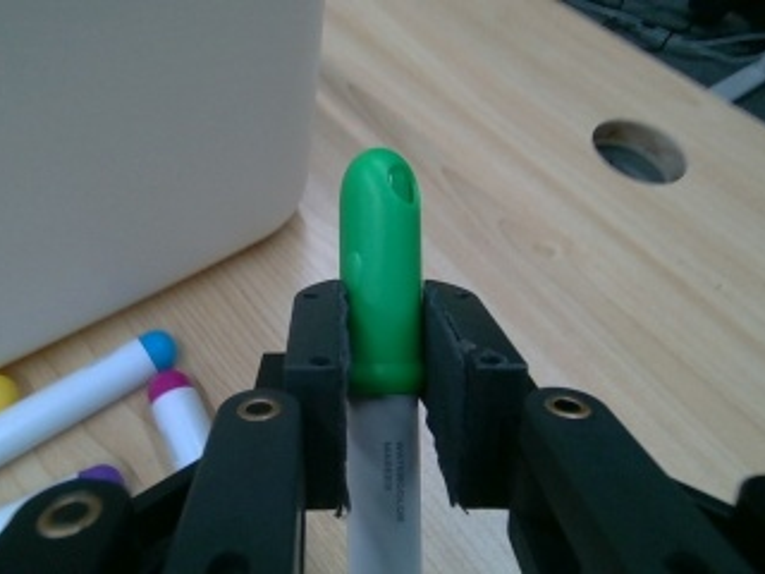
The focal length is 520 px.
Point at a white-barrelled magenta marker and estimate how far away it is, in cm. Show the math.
Pixel: (175, 400)
Opposite edges: (159, 425), (204, 408)
Apparent span = √((204 - 159)² + (425 - 408)²) = 48 px
Actual span ≈ 1.4 cm
Depth = focal length × actual span / apparent span = 520 × 1.4 / 48 = 15.2 cm
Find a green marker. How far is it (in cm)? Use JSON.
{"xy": [378, 197], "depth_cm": 10.1}
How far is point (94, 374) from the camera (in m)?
0.17
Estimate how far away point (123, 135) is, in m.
0.13
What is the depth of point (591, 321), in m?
0.21
